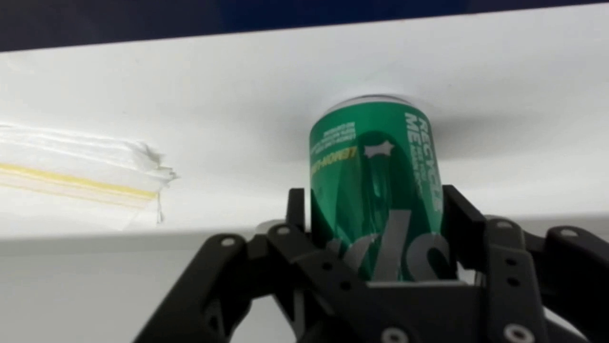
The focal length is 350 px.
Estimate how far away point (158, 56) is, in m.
0.125
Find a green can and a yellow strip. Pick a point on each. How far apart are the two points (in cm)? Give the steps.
Green can: pixel (377, 199), depth ≈ 12.9 cm
Yellow strip: pixel (49, 175), depth ≈ 21.2 cm
Offset in the image plane ≈ 18.3 cm
Depth offset = 21.2 − 12.9 = 8.3 cm
Total distance = √(offset in the image plane² + depth offset²) = √(18.3² + 8.3²) = 20.1 cm
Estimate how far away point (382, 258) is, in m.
0.121
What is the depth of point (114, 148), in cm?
18.4
